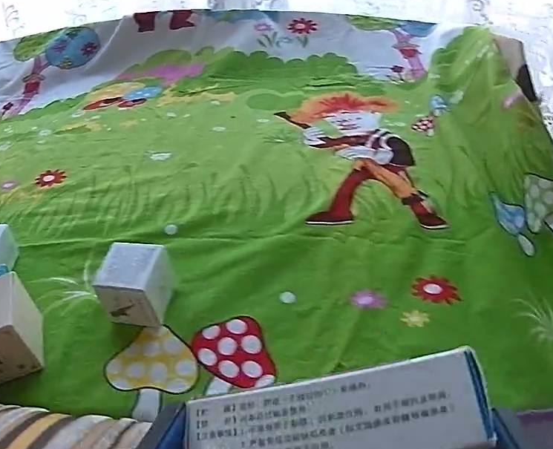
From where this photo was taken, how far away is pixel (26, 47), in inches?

It's roughly 27.0 in from the lens.

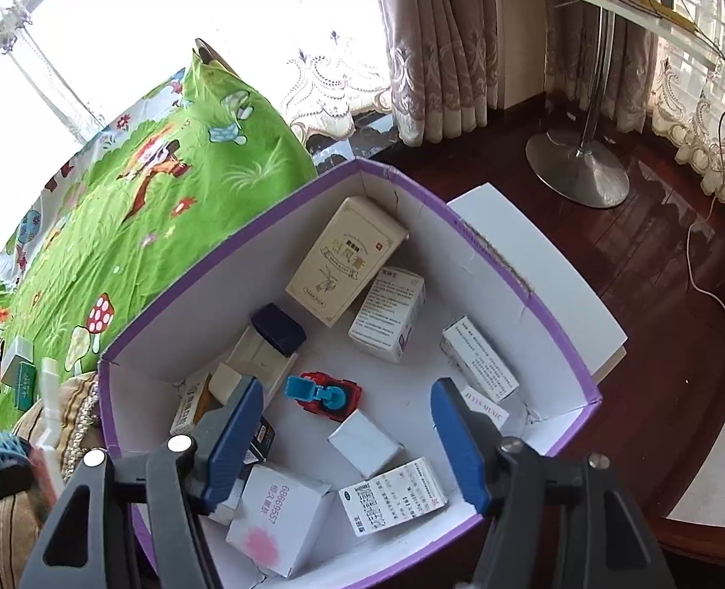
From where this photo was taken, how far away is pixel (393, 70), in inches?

It's roughly 31.0 in from the lens.

